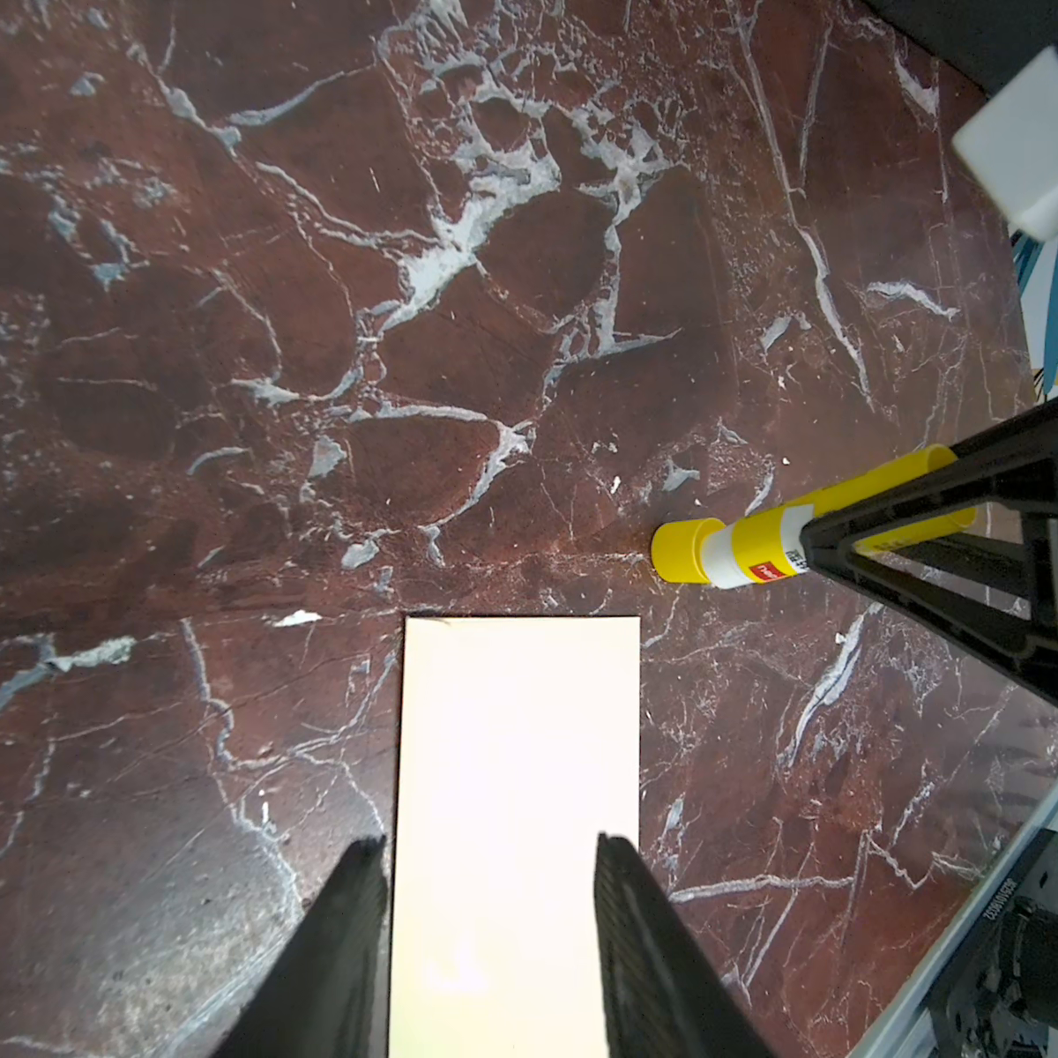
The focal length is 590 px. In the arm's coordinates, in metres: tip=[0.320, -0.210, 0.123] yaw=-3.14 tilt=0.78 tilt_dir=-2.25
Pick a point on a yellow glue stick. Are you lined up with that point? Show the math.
Yellow glue stick: at (703, 553)
Spot straight below the gripper: (306, 735)
Offset right in the image ≈ 0.154 m
Offset up in the image ≈ 0.057 m
Image right, in the arm's axes = (cos(yaw), sin(yaw)) = (cos(-3.14), sin(-3.14)) = (-1.000, -0.002)
Image up, in the arm's axes = (-sin(yaw), cos(yaw)) = (0.002, -1.000)
Move = offset right * image right + offset up * image up = 0.154 * (-1.000, -0.002) + 0.057 * (0.002, -1.000) = (-0.154, -0.057) m
Goal = tip + move = (0.320, -0.210) + (-0.154, -0.057) = (0.166, -0.267) m
Distance to move = sqrt((-0.154)^2 + (-0.057)^2) = 0.164 m
Lined up (within 0.02 m)? 0.164 >= 0.02, so no
